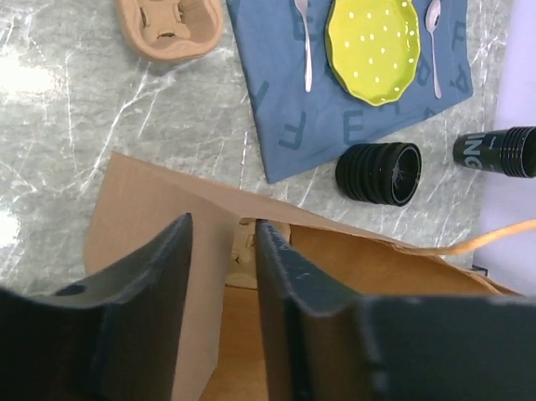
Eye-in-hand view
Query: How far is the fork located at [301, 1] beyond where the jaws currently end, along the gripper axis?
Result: Approximately 42.7 cm
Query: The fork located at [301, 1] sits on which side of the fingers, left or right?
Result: Right
